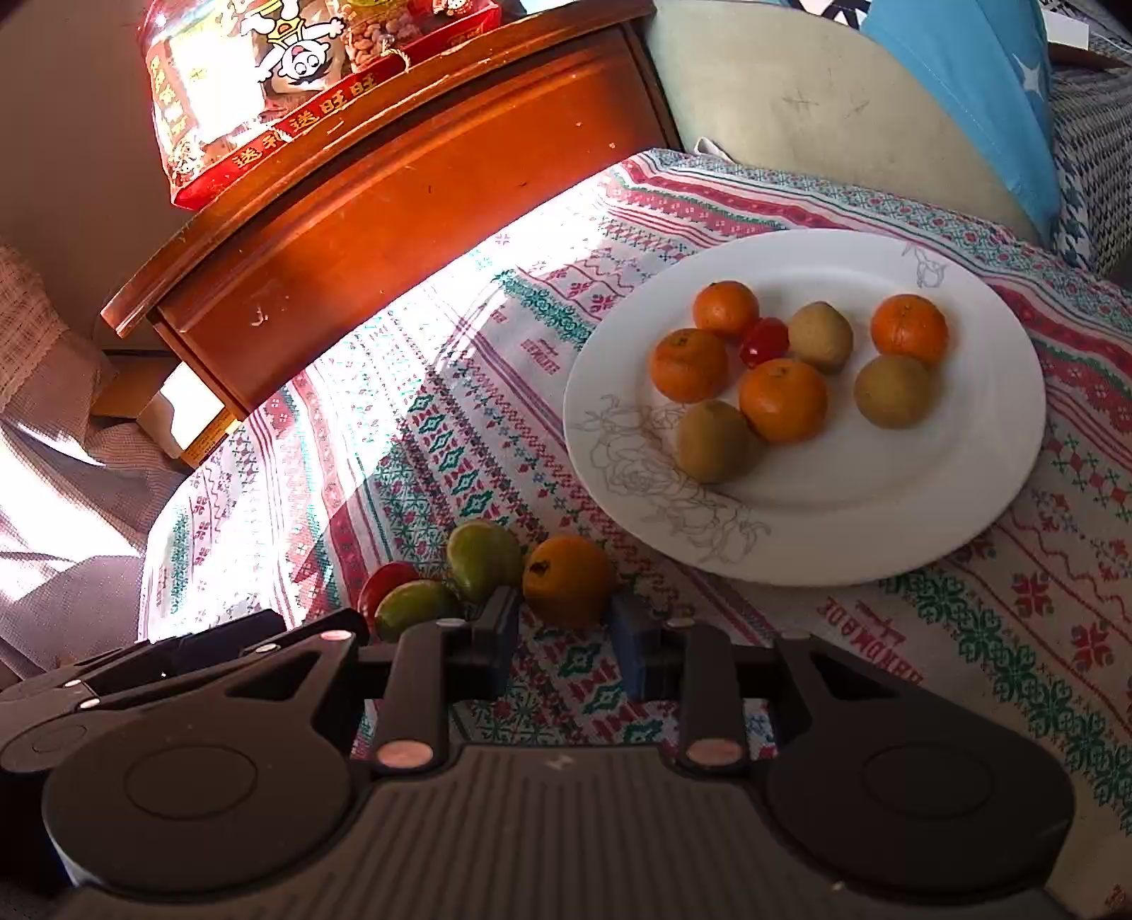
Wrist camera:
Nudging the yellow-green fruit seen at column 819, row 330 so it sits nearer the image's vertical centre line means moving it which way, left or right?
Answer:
Left
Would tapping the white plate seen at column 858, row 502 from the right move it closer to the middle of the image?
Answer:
Yes
